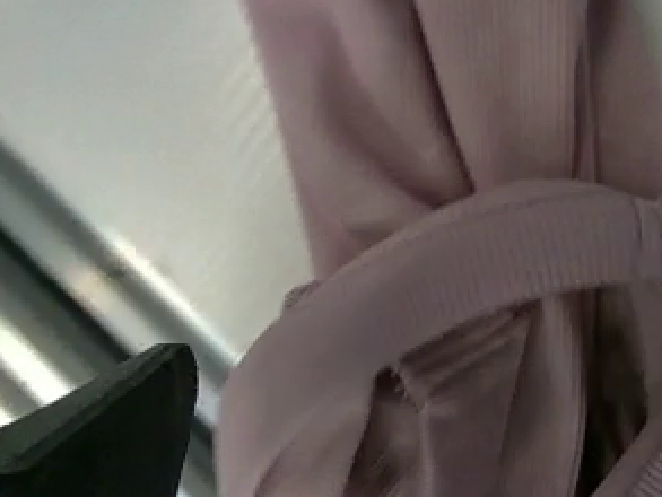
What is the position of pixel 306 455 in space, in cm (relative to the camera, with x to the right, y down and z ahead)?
(-0.4, 4.0, 17.4)

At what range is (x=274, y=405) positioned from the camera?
16.7 cm

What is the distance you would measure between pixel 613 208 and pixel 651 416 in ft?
0.14

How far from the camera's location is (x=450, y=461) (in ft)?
0.55

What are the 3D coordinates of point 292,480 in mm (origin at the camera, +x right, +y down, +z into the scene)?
(-7, 46, 177)

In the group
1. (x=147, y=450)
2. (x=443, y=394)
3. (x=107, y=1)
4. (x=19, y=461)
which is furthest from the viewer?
(x=107, y=1)

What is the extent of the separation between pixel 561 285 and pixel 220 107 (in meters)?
0.11

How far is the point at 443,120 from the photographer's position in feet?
0.57

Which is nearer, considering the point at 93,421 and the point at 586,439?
the point at 93,421

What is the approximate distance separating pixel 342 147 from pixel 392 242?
0.095ft

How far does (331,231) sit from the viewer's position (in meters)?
0.19

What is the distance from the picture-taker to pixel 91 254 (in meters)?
0.24

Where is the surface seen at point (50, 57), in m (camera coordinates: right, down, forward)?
(-0.068, -0.047, 0.230)

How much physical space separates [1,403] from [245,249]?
0.08 m

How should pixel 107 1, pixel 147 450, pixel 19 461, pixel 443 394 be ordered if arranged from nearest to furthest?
pixel 19 461 < pixel 147 450 < pixel 443 394 < pixel 107 1

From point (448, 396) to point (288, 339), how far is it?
0.104 feet

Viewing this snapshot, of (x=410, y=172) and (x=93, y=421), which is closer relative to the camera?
(x=93, y=421)

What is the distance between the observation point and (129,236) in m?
0.23

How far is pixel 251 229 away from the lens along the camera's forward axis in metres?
0.22

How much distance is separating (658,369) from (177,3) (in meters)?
0.14

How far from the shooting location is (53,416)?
4.56 inches

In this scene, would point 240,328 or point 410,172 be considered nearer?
point 410,172

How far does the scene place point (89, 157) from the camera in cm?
23.2
